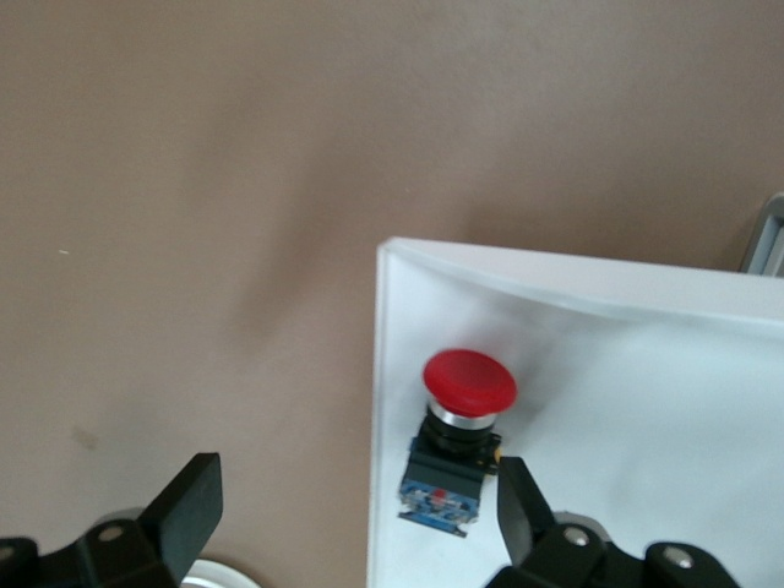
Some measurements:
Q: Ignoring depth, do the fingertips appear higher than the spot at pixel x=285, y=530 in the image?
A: Yes.
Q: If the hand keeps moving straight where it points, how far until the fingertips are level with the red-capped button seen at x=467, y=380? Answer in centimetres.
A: The red-capped button seen at x=467, y=380 is 3 cm ahead.
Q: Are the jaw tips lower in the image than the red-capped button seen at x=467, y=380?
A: Yes.
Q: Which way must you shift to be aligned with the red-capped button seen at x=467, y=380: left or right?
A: My answer: right.
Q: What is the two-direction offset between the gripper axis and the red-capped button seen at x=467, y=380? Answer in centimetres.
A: Go 4 cm right and 2 cm up.
